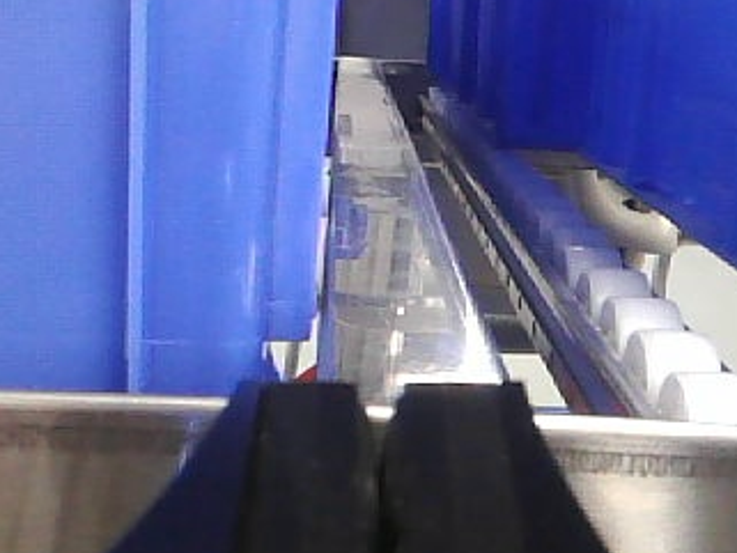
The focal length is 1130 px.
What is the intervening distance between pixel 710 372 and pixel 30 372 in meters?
0.216

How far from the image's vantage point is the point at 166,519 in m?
0.089

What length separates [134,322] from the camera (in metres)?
0.231

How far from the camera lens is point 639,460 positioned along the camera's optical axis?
22.2 centimetres

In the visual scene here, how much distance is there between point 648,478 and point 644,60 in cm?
34.8

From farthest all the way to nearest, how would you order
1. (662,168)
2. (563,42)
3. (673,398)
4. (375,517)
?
(563,42), (662,168), (673,398), (375,517)

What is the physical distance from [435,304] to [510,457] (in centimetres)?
28.0

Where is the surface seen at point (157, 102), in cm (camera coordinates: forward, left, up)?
(21.8, 4.1, 3.4)

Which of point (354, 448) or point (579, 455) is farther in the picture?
point (579, 455)

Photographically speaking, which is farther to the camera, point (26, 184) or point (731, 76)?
point (731, 76)

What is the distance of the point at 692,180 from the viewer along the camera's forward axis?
45.3 cm

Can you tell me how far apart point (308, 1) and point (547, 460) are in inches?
6.35

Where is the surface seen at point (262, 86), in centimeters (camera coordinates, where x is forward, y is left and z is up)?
(22.1, 2.1, 3.8)

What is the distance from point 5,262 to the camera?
0.747ft

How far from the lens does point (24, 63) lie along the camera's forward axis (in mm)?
214

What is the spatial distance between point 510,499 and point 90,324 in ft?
0.516

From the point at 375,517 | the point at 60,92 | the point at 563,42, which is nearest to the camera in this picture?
the point at 375,517

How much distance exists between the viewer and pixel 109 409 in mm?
191

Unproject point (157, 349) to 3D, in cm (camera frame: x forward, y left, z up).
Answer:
(23.9, 4.4, -1.5)

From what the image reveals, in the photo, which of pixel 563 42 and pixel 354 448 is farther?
pixel 563 42

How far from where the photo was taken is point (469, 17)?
0.823 metres

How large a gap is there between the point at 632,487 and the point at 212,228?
0.322 ft

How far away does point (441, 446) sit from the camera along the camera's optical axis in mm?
98
